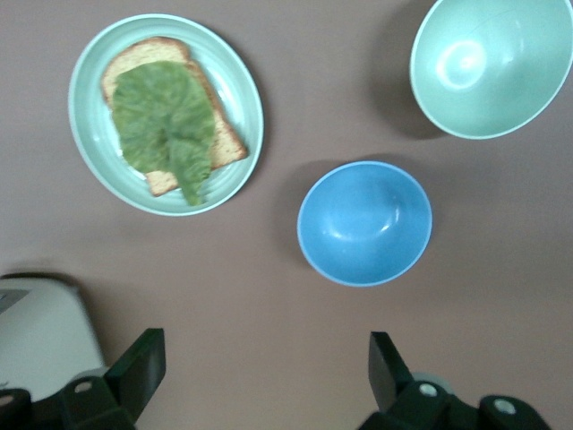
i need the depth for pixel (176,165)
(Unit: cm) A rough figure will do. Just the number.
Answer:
35
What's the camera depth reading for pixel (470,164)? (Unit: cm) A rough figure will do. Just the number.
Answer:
38
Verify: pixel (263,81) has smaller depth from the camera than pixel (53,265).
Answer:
Yes
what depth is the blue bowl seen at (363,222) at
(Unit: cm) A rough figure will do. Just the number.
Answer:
39
